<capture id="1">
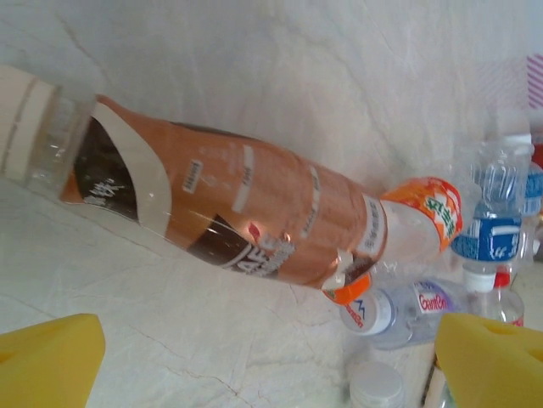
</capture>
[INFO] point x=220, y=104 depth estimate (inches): 6.4
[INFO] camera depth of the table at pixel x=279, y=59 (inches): 7.2
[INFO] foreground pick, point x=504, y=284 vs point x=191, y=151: point x=191, y=151
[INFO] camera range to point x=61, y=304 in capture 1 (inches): 5.2
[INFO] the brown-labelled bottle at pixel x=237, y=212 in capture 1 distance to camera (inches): 4.4
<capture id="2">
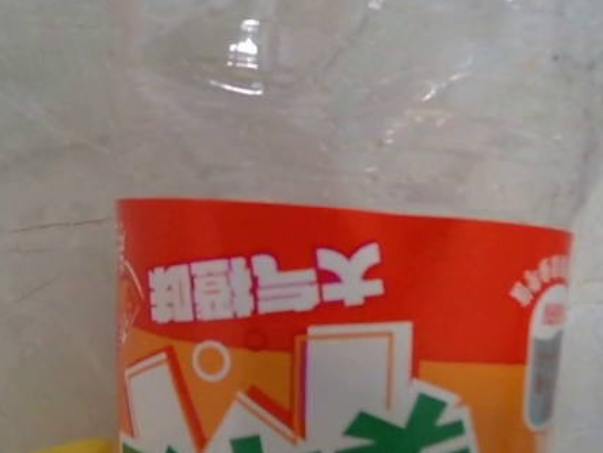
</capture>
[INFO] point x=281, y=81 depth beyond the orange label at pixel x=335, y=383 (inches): 2.1
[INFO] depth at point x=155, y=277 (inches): 2.4
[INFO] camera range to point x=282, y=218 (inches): 2.2
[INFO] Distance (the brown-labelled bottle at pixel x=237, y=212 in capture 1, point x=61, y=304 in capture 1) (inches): 3.3
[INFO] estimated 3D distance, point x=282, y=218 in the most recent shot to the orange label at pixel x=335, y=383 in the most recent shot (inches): 0.7
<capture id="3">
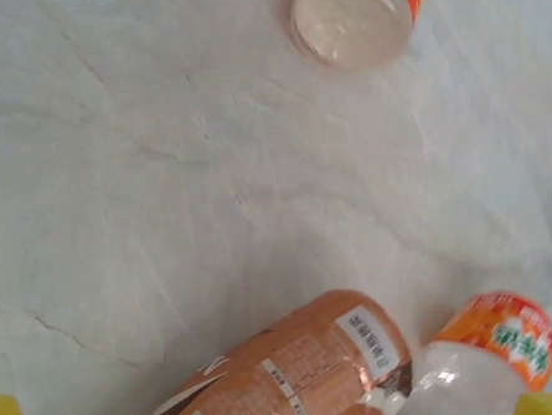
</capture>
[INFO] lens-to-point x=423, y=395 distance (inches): 9.4
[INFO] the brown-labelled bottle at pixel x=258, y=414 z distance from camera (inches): 6.4
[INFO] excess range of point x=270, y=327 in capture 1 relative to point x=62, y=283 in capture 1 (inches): 3.2
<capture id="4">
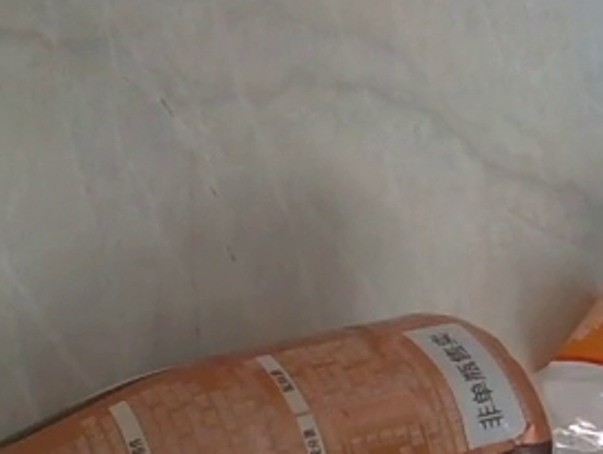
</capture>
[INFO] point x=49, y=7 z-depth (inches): 7.4
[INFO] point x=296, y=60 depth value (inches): 9.0
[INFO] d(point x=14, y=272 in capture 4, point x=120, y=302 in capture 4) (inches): 1.0
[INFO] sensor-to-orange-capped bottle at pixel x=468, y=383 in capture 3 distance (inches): 9.1
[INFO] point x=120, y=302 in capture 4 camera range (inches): 7.8
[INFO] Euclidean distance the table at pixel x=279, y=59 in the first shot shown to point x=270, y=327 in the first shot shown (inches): 6.3
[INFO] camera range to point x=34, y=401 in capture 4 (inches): 7.3
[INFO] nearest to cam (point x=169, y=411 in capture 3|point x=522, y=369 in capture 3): point x=169, y=411 in capture 3
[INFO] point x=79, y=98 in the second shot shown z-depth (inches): 3.9
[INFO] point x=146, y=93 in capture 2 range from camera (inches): 4.0
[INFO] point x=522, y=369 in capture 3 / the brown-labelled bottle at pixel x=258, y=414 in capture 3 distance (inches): 5.8
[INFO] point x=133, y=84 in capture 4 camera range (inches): 7.9
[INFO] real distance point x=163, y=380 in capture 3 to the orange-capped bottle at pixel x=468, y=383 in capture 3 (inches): 5.7
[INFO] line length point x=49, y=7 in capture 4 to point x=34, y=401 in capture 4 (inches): 3.5
